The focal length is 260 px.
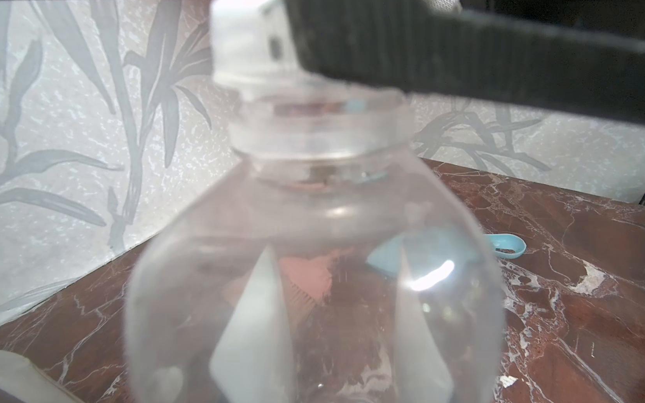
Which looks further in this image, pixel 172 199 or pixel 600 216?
pixel 172 199

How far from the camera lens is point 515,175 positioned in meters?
0.574

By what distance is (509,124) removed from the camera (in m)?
0.537

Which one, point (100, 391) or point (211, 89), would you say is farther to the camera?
point (211, 89)

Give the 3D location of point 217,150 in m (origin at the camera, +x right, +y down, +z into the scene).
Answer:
(-0.236, -0.108, 0.606)

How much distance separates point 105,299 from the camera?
0.400 metres

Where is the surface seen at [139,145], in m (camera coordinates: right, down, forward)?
(-0.330, -0.096, 0.493)

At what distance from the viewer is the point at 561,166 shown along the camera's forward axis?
1.675 feet

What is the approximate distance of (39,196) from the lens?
0.414m

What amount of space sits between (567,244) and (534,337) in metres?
0.178

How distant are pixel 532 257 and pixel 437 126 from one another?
382mm

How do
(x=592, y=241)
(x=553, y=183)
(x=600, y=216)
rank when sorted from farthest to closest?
(x=553, y=183) > (x=600, y=216) > (x=592, y=241)

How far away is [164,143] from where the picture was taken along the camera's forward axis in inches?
20.54

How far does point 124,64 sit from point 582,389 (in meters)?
0.717

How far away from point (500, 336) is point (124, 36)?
66.6 centimetres

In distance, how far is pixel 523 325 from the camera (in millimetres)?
285

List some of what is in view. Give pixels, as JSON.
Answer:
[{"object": "wide bottle", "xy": [313, 215]}]

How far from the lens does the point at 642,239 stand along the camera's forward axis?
353 mm
